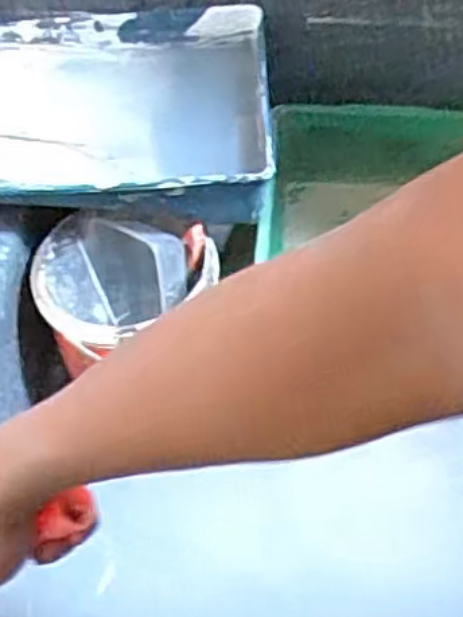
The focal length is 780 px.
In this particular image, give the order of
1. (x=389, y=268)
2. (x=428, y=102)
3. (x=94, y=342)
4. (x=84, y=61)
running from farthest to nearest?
(x=428, y=102) → (x=84, y=61) → (x=94, y=342) → (x=389, y=268)

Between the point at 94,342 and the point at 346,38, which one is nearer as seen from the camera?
the point at 94,342

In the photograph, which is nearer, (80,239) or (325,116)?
(80,239)

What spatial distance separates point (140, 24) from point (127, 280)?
0.993ft

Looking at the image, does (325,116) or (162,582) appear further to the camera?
(325,116)

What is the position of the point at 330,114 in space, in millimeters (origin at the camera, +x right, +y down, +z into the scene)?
(130, -254, 1023)

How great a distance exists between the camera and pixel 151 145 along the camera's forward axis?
0.823m

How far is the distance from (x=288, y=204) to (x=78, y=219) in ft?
1.163

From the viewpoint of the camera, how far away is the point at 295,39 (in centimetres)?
96.7

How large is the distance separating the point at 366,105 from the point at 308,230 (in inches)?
6.98

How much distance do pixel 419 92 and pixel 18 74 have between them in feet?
1.638

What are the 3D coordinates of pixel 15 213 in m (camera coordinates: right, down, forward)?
(-0.222, -0.098, 0.790)

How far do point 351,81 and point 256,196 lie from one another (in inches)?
12.95

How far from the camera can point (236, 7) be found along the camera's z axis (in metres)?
0.896

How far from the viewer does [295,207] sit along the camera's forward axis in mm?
1067

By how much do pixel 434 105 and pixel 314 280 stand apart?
79.3cm

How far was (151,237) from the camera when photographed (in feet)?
2.556

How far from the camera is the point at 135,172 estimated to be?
798mm

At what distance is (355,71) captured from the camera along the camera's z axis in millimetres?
994

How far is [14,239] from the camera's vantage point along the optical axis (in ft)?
2.606

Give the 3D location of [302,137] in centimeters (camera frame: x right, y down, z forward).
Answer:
(9.4, -22.8, 103.8)

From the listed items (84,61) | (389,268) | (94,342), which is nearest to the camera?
(389,268)

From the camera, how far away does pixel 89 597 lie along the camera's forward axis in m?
0.772
